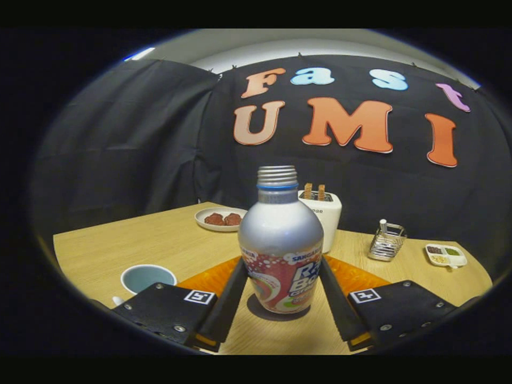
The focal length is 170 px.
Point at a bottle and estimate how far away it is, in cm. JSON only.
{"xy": [281, 242], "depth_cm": 10.3}
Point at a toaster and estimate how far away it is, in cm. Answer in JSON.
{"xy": [325, 213], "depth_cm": 40.2}
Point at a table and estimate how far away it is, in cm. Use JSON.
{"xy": [156, 242], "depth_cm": 37.7}
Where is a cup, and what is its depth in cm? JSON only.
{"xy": [148, 277], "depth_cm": 18.1}
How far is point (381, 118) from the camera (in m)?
0.544
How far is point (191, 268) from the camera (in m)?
0.316
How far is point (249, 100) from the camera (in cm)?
78.1
